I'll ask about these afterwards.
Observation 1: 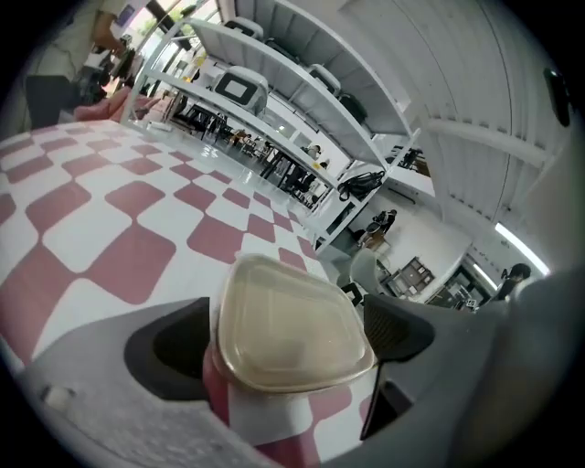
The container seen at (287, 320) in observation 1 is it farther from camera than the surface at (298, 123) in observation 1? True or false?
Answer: False.
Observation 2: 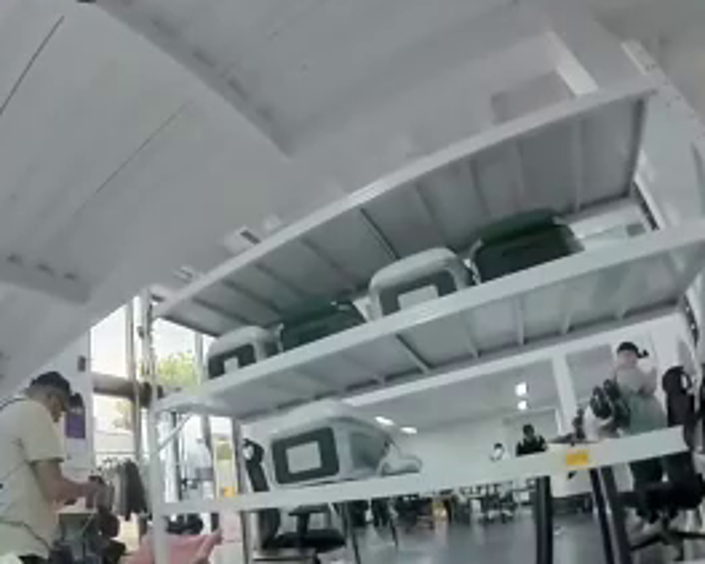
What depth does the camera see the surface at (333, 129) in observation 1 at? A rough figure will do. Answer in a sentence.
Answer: From the lens, the surface at (333, 129) in observation 1 is about 1.1 meters away.
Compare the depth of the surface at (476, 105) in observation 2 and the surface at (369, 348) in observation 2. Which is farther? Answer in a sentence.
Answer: Of the pair the surface at (476, 105) in observation 2 and the surface at (369, 348) in observation 2, the one farther out is the surface at (476, 105) in observation 2.
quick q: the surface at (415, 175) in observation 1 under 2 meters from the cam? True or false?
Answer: False.
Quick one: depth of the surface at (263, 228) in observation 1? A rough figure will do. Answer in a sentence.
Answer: From where the picture was taken, the surface at (263, 228) in observation 1 is about 0.3 meters away.
